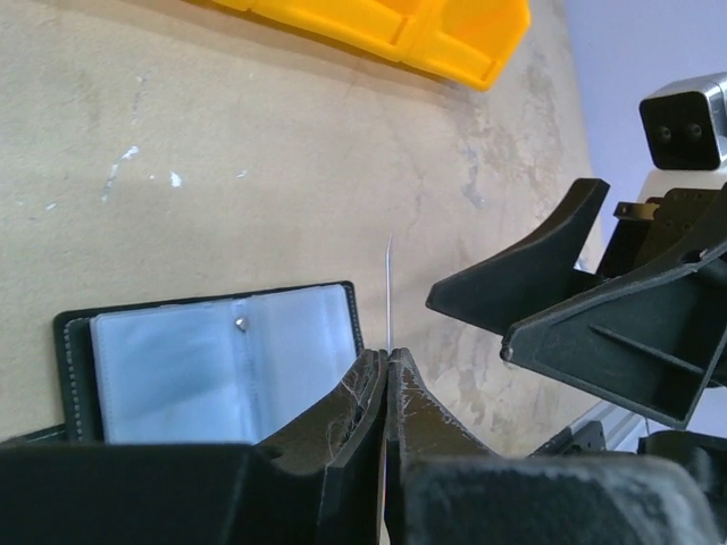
the yellow tray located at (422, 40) side relative to gripper (left/right): right
